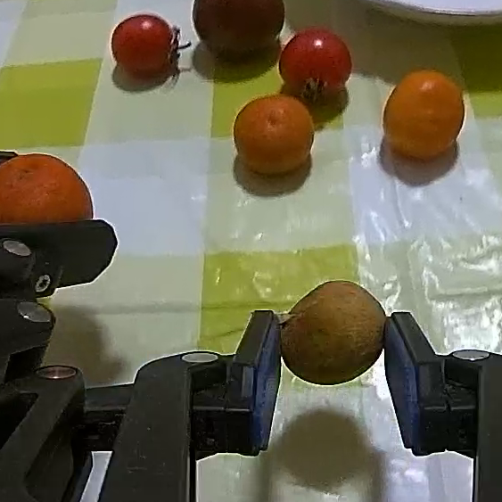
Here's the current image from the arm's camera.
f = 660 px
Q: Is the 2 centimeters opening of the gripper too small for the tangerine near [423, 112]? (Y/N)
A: Y.
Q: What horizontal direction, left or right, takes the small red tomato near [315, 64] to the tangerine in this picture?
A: Right.
